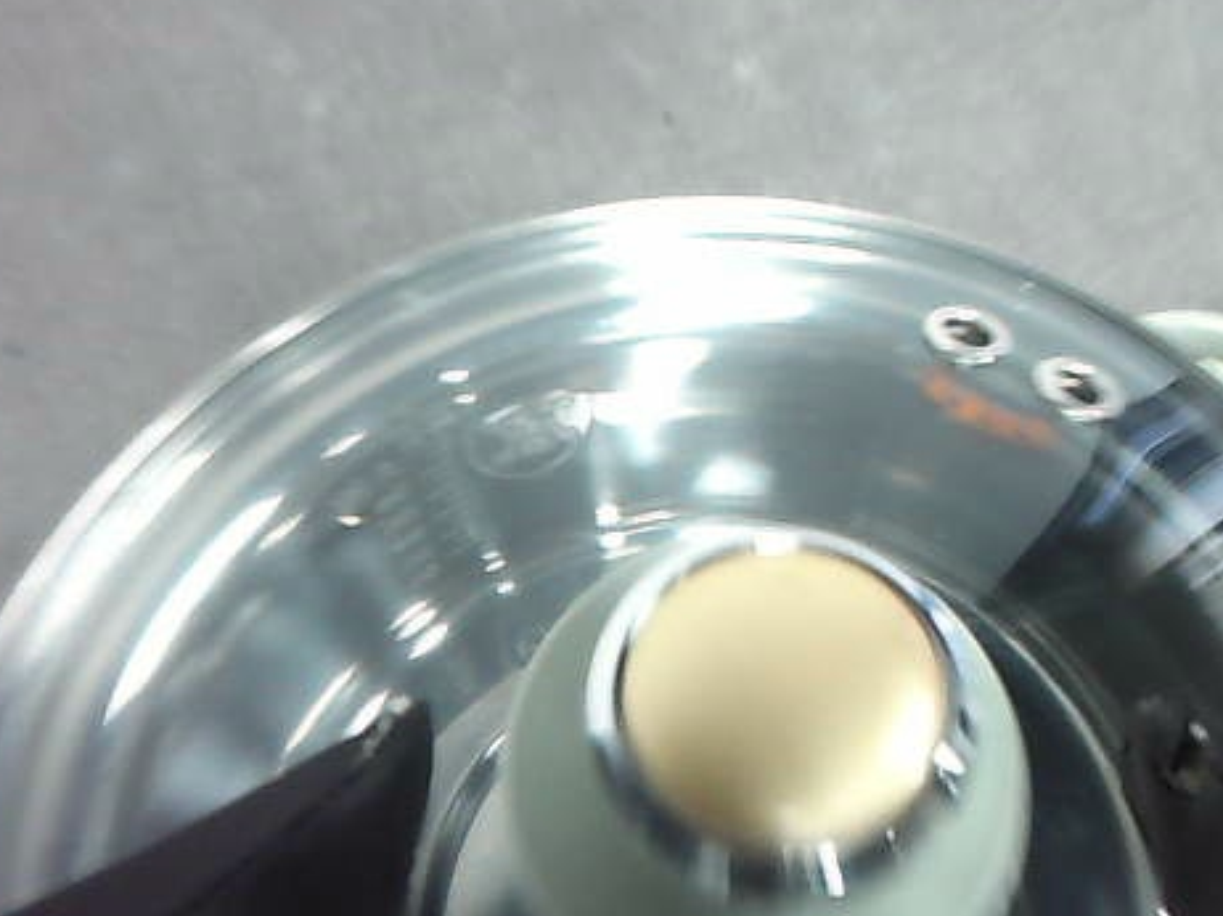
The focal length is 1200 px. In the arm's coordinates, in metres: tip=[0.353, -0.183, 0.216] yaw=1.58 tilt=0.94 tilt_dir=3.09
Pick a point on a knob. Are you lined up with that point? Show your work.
Knob: pixel (779, 758)
Going straight down, the gripper lands at: (778, 766)
Offset right in the image ≈ 0.000 m
Offset up in the image ≈ 0.001 m
Image right, in the arm's axes = (cos(yaw), sin(yaw)) = (cos(1.58), sin(1.58)) = (-0.009, 1.000)
Image up, in the arm's axes = (-sin(yaw), cos(yaw)) = (-1.000, -0.009)
Move = offset right * image right + offset up * image up = 0.000 * (-0.009, 1.000) + 0.001 * (-1.000, -0.009) = (-0.001, 0.000) m
Target = tip + move = (0.353, -0.183) + (-0.001, 0.000) = (0.352, -0.183) m
Length of the move = sqrt((-0.001)^2 + 0.000^2) = 0.001 m
Lined up (within 0.02 m)? 0.001 < 0.02, so yes
